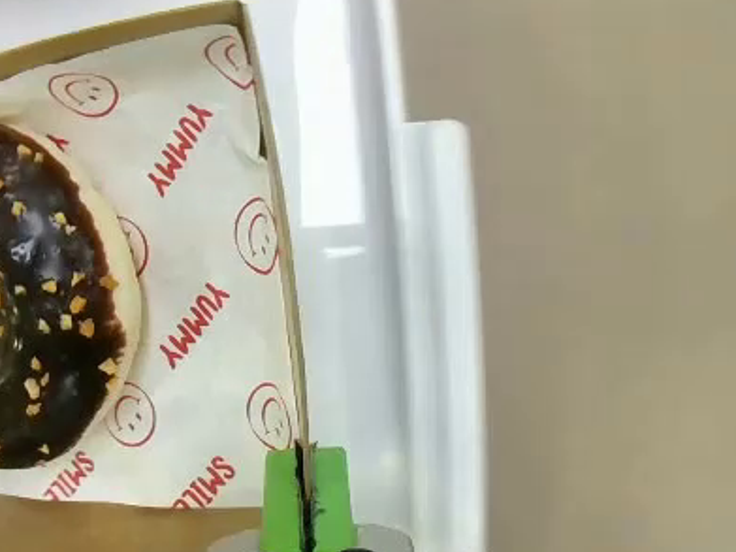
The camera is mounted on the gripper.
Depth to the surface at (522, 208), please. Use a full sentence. Seen from the camera, the surface at (522, 208) lies at a depth of 8.0 inches.
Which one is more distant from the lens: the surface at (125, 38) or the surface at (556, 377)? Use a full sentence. Looking at the surface at (125, 38) and the surface at (556, 377), the one further back is the surface at (556, 377).
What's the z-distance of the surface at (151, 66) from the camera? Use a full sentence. The camera is separated from the surface at (151, 66) by 7.0 inches.
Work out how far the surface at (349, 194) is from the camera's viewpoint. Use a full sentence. Measured from the camera, the surface at (349, 194) is 7.3 inches away.
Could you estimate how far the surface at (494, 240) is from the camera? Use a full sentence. Relative to the camera, the surface at (494, 240) sits at a depth of 8.0 inches.
